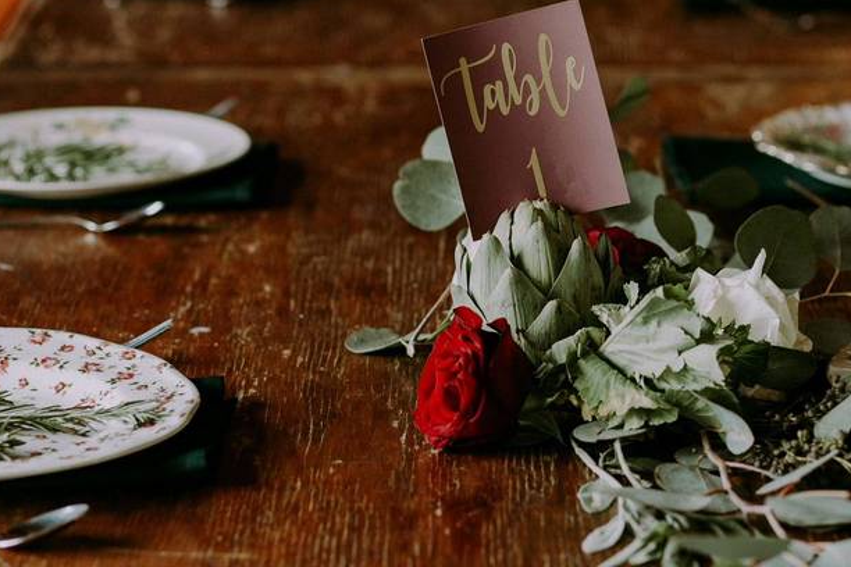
* **the dark green napkin seen at 777,173 z distance from camera (centimeters):** 192
* **farther of the burgundy table number card seen at 526,113 and the silver fork seen at 68,220:** silver fork
* **true width of the burgundy table number card seen at 526,113 (centimeters):** 10
